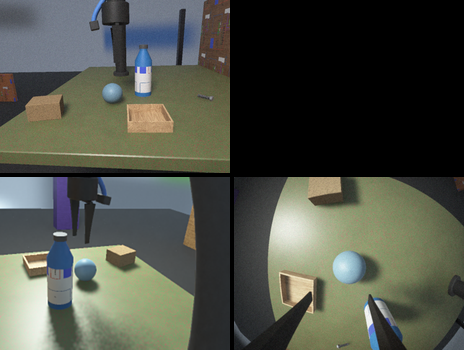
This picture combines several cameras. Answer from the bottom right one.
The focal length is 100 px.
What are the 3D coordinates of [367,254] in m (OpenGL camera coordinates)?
(0.042, 0.020, -0.225)

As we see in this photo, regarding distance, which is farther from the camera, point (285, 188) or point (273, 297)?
point (273, 297)

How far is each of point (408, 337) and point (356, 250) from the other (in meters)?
0.427

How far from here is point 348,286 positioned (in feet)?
0.786

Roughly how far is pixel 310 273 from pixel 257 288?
1.697m

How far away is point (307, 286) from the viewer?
0.786 ft

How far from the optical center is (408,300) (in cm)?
24.5

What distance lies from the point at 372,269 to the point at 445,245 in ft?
0.915

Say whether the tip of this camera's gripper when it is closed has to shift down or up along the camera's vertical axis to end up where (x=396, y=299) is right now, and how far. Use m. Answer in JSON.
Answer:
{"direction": "down", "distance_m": 0.063}

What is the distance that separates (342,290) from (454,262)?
42.7 cm

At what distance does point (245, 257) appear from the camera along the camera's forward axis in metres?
0.997

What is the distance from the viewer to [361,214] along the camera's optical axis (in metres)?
0.209

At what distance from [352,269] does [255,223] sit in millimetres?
1710

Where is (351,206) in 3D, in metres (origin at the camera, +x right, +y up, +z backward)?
(0.006, 0.134, -0.206)

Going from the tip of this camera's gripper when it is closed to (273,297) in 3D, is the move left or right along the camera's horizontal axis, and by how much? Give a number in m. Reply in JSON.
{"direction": "left", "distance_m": 0.250}

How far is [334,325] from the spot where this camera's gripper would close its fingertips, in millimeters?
226

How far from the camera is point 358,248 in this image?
0.223 meters

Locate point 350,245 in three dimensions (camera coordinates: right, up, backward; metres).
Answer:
(0.003, 0.041, -0.223)

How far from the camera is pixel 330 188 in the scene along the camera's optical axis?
0.513 feet

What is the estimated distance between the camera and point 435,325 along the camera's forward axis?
27.2 cm

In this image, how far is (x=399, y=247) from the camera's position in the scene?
220 millimetres

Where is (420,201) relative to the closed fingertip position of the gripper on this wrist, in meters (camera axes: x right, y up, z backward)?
(0.220, 0.221, -0.087)

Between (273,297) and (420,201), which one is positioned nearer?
(420,201)

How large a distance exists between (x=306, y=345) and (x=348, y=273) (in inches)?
16.29

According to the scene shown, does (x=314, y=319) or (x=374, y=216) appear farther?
(x=314, y=319)
